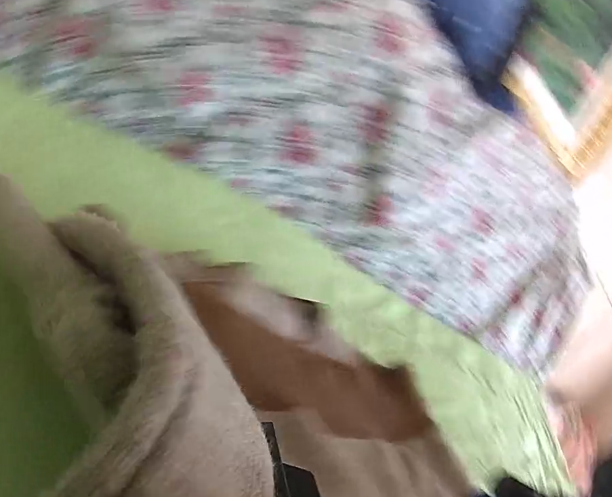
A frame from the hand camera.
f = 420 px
**Is the spot at pixel 24,174 more remote from the camera than the spot at pixel 566,360? Return a boolean.**
False

**Find the depth of the spot at pixel 348,45. Give it in mm.**
440 millimeters

**Distance, the spot at pixel 566,360 to the spot at pixel 537,148? Give it in mm.**
1130 millimeters

**With the spot at pixel 295,246 as zero, what's the depth of the spot at pixel 537,148? Give it in mm.**
188 millimeters

**what depth is the spot at pixel 474,329 at
Give it in mm.**
762 millimeters

**Report the depth value at the spot at pixel 195,33. Give it in mm.**
385 millimeters

